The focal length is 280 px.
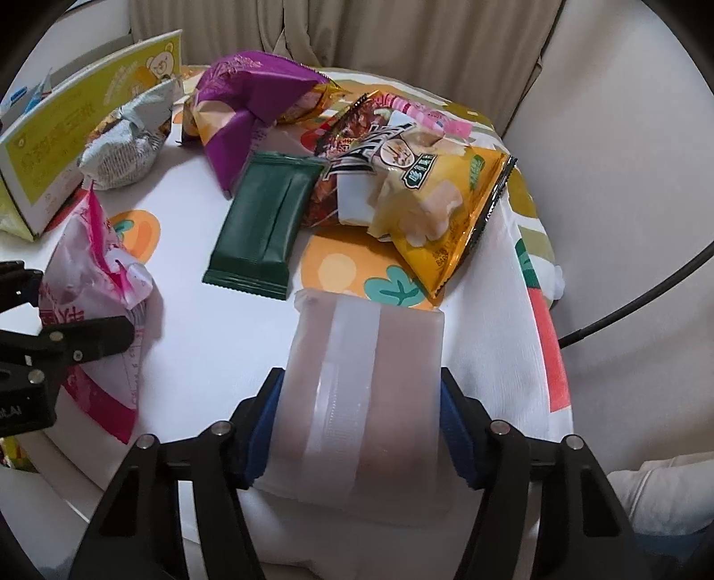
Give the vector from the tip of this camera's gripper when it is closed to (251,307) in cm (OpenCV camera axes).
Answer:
(-5.8, -3.5, 1.1)

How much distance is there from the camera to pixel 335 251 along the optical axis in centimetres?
16.7

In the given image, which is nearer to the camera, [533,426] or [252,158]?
[533,426]

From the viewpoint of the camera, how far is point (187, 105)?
0.484 feet

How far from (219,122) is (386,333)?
17.7cm

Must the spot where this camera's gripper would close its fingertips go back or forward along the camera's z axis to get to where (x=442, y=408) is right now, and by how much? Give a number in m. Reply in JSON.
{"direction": "back", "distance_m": 0.032}

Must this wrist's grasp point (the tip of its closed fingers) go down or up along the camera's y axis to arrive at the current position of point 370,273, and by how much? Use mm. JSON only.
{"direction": "up", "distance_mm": 55}

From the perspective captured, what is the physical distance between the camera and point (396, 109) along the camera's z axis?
0.164 metres

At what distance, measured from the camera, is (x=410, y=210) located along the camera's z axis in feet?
0.450

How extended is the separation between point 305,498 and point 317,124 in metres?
0.318

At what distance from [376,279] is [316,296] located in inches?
2.01

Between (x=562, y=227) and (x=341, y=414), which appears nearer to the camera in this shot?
(x=341, y=414)

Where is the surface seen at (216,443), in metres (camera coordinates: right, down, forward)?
(-0.040, 0.040, 0.063)

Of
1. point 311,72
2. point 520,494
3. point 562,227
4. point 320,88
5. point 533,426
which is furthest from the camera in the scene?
point 562,227

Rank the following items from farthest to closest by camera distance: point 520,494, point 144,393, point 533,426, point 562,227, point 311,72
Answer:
point 562,227, point 311,72, point 144,393, point 533,426, point 520,494

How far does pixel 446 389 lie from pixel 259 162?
174 millimetres

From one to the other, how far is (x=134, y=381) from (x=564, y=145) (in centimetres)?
112.2

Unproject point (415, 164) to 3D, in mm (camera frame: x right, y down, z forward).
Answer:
(32, -76, 133)

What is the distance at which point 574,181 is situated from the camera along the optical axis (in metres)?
0.579

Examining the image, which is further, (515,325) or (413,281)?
(413,281)

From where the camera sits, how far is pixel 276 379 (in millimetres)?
101

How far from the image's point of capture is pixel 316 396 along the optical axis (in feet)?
0.309

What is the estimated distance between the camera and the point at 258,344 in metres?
0.131

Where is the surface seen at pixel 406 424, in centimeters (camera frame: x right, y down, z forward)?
(1.8, 4.4, 9.2)

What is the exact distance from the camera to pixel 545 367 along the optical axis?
89 mm

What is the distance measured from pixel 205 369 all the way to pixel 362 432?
8.4 cm

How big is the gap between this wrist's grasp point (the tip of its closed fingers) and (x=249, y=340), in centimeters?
5.9
